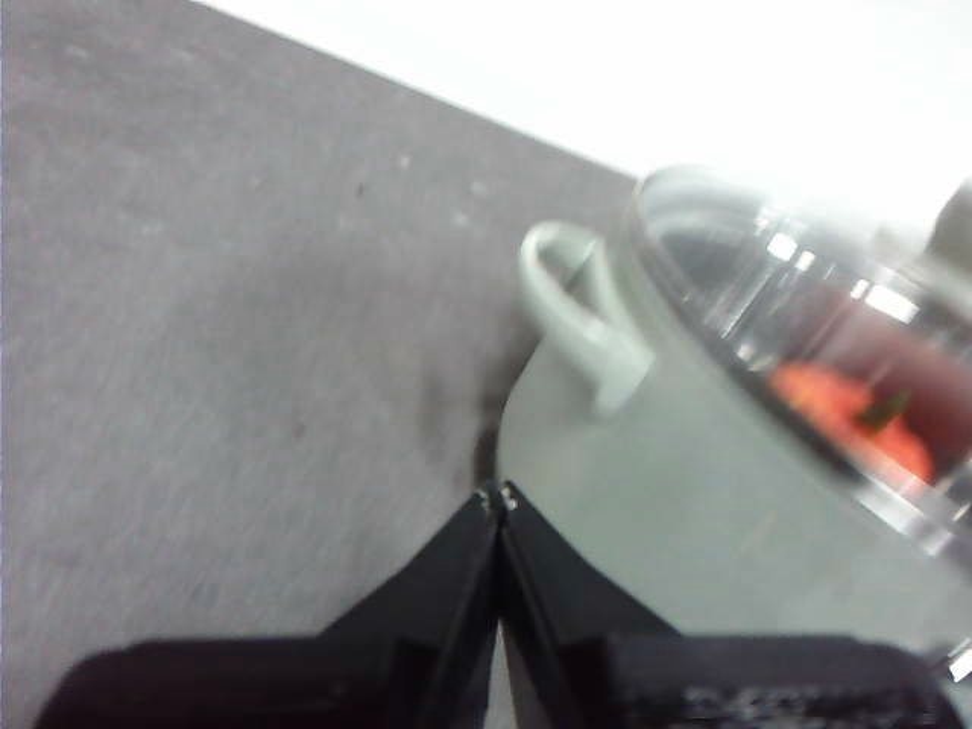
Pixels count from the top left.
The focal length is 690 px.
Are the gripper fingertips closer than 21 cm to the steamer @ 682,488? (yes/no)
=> Yes.
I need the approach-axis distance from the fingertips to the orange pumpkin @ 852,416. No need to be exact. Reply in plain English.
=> Along the tool axis, the orange pumpkin @ 852,416 sits beyond the tool tip by 16 cm.
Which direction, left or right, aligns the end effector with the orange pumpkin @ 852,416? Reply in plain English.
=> In this image, the orange pumpkin @ 852,416 sits on the gripper's right.
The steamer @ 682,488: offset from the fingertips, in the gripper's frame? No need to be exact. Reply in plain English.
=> The fingertips will meet the steamer @ 682,488 after a gripper-frame move of 5 cm right, 3 cm down and 6 cm forward.
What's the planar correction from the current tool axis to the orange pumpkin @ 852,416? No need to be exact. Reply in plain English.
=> To line the gripper up with the orange pumpkin @ 852,416 in its own frame, it should move 15 cm right and 6 cm down.
